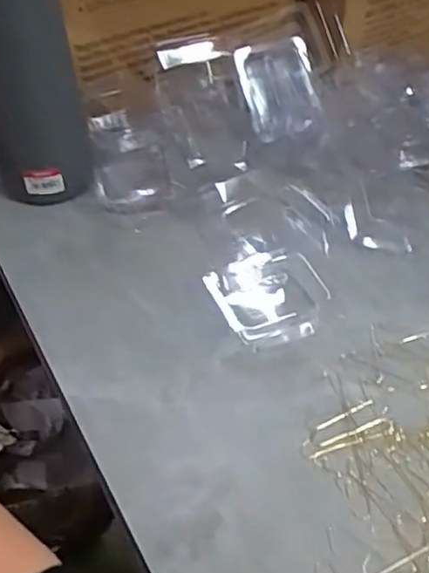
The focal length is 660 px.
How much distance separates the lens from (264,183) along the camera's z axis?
61.4 centimetres

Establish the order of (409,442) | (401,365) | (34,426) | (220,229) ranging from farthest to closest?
(34,426) → (220,229) → (401,365) → (409,442)

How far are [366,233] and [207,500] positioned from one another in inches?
10.72

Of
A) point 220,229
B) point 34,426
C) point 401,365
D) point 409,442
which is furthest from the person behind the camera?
point 34,426

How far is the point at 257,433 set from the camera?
46.2 centimetres

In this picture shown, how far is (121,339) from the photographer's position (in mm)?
525

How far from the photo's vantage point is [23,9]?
1.680ft

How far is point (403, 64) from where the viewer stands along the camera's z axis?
730 millimetres

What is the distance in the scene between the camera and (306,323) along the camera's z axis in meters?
0.53

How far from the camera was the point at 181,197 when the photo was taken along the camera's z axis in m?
0.62

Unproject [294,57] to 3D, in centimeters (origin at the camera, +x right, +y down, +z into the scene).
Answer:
(8.1, -22.7, 66.6)

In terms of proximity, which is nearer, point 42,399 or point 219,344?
point 219,344

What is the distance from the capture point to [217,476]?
43.9cm

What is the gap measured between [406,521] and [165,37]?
0.51m

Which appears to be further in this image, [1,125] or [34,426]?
[34,426]

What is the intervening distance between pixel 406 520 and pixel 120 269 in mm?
311

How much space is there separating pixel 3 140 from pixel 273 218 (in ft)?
0.84

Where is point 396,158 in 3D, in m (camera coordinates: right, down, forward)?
(0.179, -0.125, 0.642)

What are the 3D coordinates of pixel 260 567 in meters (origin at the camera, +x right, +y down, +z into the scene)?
(0.028, 0.173, 0.397)

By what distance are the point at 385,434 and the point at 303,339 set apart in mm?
104

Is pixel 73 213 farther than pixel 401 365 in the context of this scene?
Yes

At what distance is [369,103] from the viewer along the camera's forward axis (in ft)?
2.19

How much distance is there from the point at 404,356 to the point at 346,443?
0.09 m
